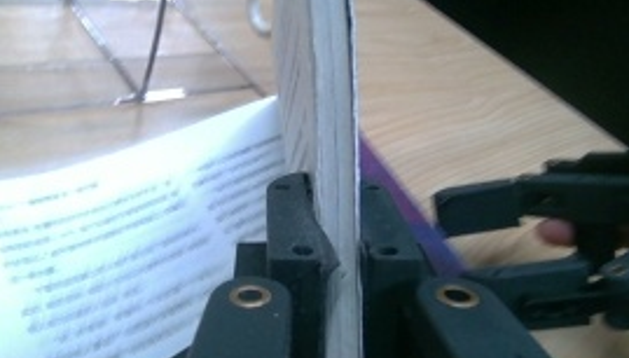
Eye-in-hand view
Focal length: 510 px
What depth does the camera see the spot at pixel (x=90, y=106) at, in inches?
9.9 in.

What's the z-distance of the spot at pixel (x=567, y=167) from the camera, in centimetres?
25.9 cm.

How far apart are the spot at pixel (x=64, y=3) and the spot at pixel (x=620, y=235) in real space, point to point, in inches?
13.2 in.

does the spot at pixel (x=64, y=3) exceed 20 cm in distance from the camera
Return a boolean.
True

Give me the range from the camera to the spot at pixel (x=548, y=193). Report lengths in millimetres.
244 mm.

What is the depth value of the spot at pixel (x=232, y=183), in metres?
0.228 m.

